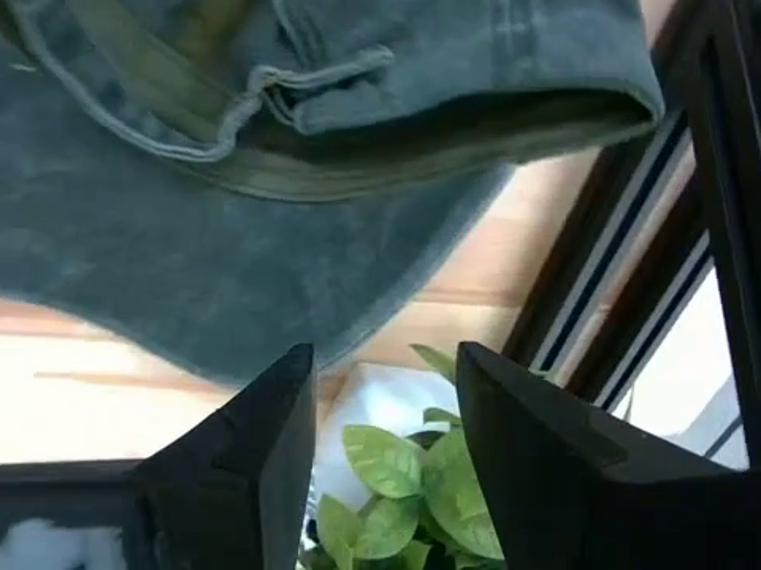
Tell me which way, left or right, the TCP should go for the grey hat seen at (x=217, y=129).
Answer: left
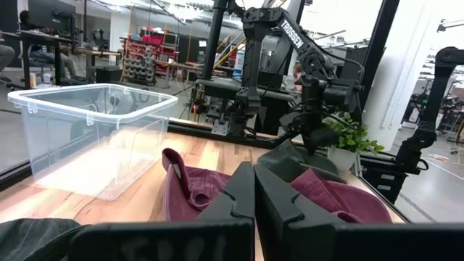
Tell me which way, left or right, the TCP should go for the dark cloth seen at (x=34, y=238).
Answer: left
